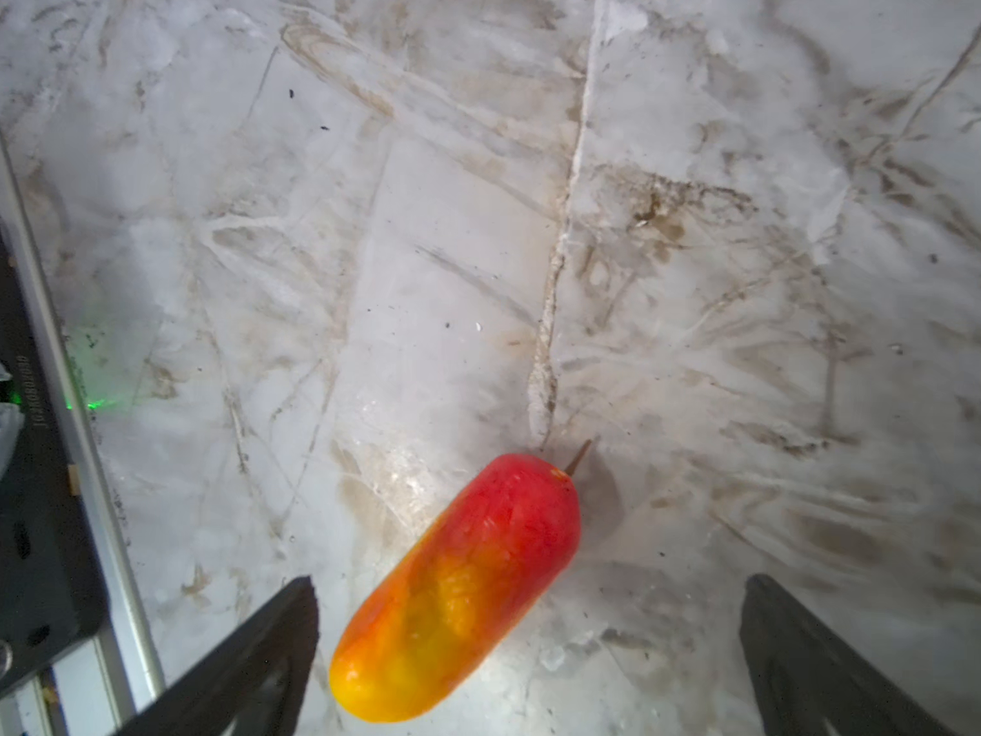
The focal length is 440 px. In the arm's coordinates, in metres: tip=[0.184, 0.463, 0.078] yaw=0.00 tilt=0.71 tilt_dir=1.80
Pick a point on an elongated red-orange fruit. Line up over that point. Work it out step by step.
Elongated red-orange fruit: at (486, 558)
Spot straight below the gripper: (545, 568)
Offset right in the picture ≈ -0.016 m
Offset up in the picture ≈ 0.003 m
Picture right, in the arm's axes = (cos(yaw), sin(yaw)) = (cos(0.00), sin(0.00)) = (1.000, 0.000)
Picture up, in the arm's axes = (-sin(yaw), cos(yaw)) = (0.000, 1.000)
Move = offset right × picture right + offset up × picture up = -0.016 × (1.000, 0.000) + 0.003 × (0.000, 1.000) = (-0.016, 0.003) m
Goal = tip + move = (0.184, 0.463) + (-0.016, 0.003) = (0.168, 0.466) m
Length of the move = √((-0.016)² + 0.003²) = 0.016 m
Lined up before the move (within 0.02 m)? 0.016 < 0.02, so yes
